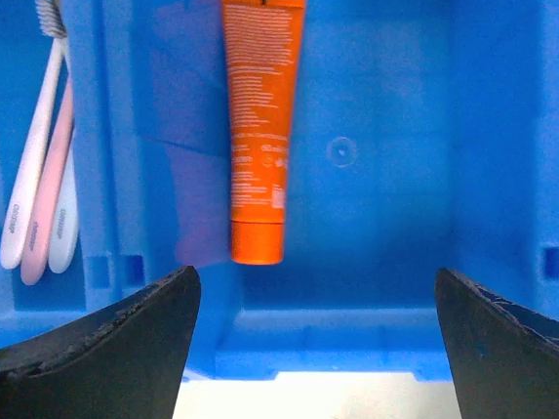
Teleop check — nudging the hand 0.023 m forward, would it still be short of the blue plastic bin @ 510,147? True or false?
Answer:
true
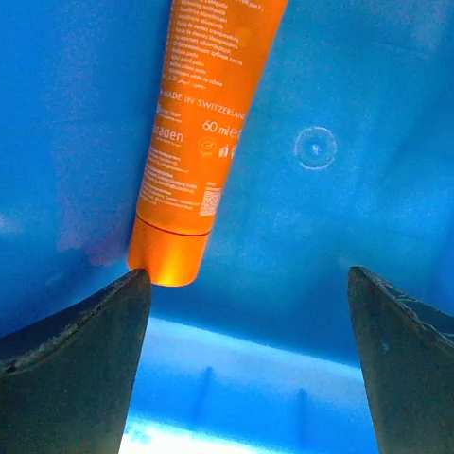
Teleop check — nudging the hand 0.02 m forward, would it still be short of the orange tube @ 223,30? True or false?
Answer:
true
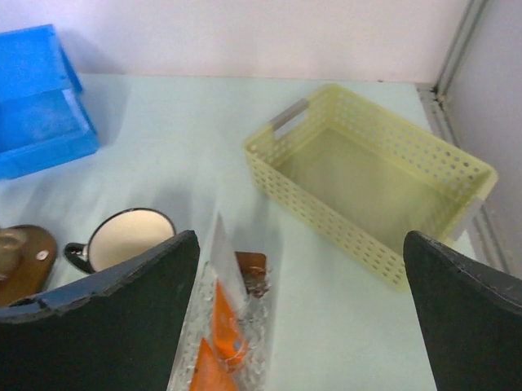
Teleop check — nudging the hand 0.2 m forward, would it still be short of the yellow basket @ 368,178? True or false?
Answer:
true
